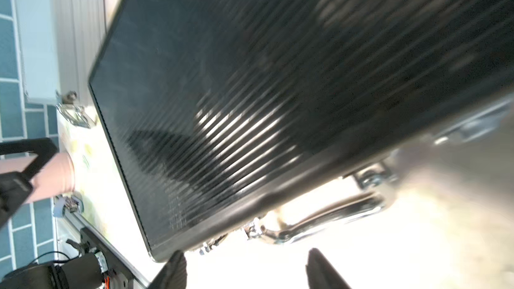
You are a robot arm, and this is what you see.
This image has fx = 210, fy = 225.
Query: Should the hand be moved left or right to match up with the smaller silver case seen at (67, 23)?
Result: Left.
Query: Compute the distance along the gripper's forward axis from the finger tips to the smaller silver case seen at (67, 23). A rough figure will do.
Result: 256 millimetres.
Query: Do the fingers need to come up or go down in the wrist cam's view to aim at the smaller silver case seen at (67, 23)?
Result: Up.
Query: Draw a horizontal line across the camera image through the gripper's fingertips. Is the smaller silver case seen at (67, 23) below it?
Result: No.
